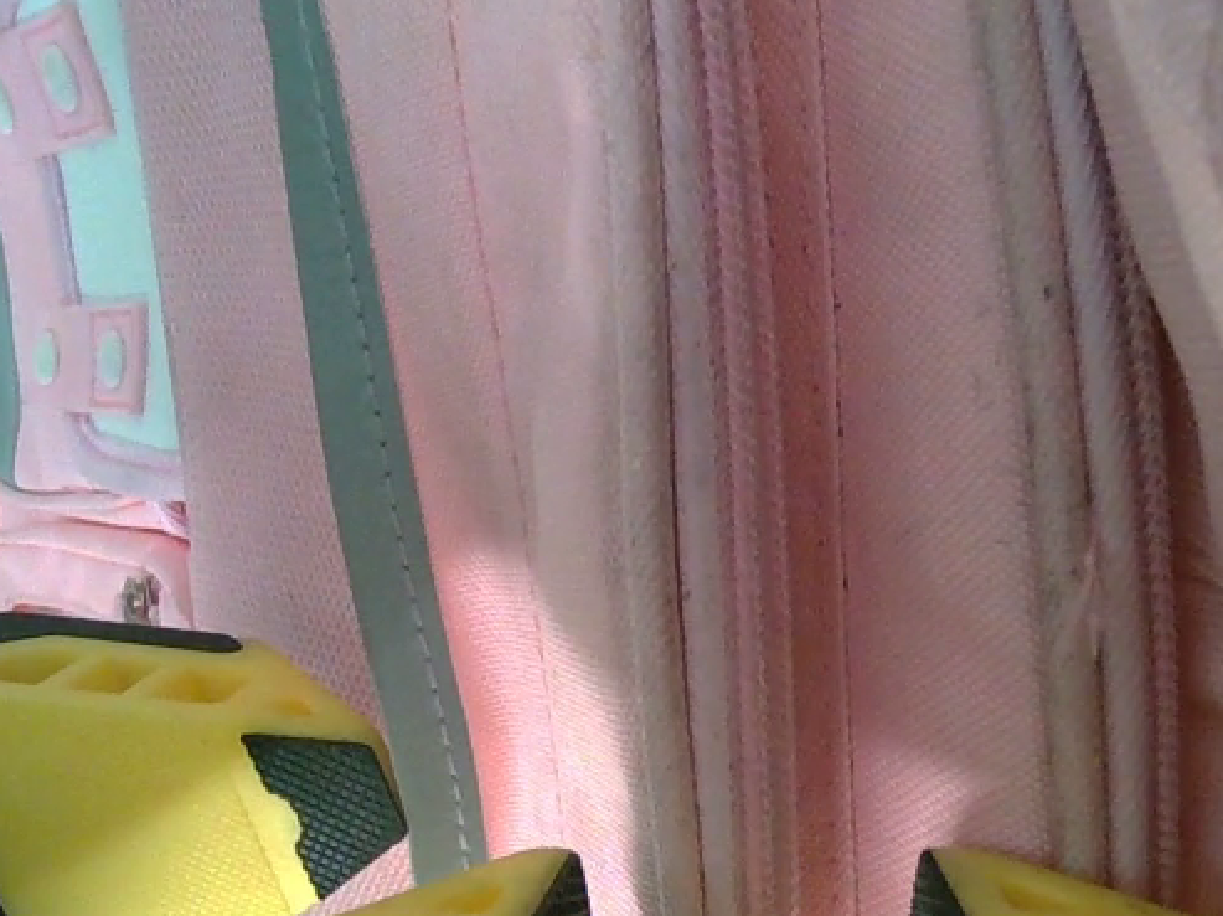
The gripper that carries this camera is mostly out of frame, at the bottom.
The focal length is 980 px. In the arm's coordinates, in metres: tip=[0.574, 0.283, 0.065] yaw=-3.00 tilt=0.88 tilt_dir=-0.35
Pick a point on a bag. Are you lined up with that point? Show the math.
Bag: pixel (837, 398)
Spot straight below the gripper: (789, 880)
Offset right in the image ≈ 0.003 m
Offset up in the image ≈ 0.048 m
Image right, in the arm's axes = (cos(yaw), sin(yaw)) = (cos(-3.00), sin(-3.00)) = (-0.990, -0.141)
Image up, in the arm's axes = (-sin(yaw), cos(yaw)) = (0.141, -0.990)
Move = offset right * image right + offset up * image up = 0.003 * (-0.990, -0.141) + 0.048 * (0.141, -0.990) = (0.004, -0.048) m
New position = tip + move = (0.574, 0.283) + (0.004, -0.048) = (0.578, 0.235) m
Length of the move = sqrt(0.004^2 + (-0.048)^2) = 0.048 m
Lined up (within 0.02 m)? 0.048 >= 0.02, so no
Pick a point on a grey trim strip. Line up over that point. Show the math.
Grey trim strip: pixel (457, 820)
Spot straight below the gripper: (789, 880)
Offset right in the image ≈ -0.057 m
Offset up in the image ≈ -0.007 m (measured in the arm's xy plane; from this camera angle, the point appears above the landing spot)
Image right, in the arm's axes = (cos(yaw), sin(yaw)) = (cos(-3.00), sin(-3.00)) = (-0.990, -0.141)
Image up, in the arm's axes = (-sin(yaw), cos(yaw)) = (0.141, -0.990)
Move = offset right * image right + offset up * image up = -0.057 * (-0.990, -0.141) + (-0.007) * (0.141, -0.990) = (0.055, 0.015) m
New position = tip + move = (0.574, 0.283) + (0.055, 0.015) = (0.629, 0.298) m
Length of the move = sqrt(0.055^2 + 0.015^2) = 0.057 m
Lined up already (within 0.02 m)? 0.057 >= 0.02, so no
